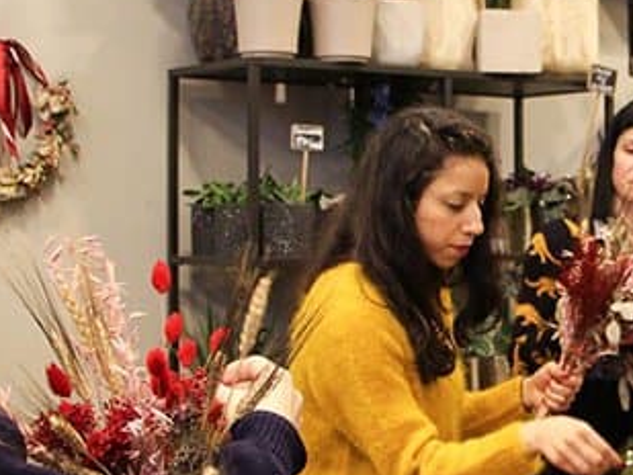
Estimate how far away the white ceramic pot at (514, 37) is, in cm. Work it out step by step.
Edge pixels: (475, 43), (544, 43)
Physical span: about 20.3 cm
Apparent span = 544 - 475 = 69 px
Focal length: about 1630 px
Distance from the camera = focal length * physical span / apparent span = 1630 * 20.3 / 69 = 479.6 cm
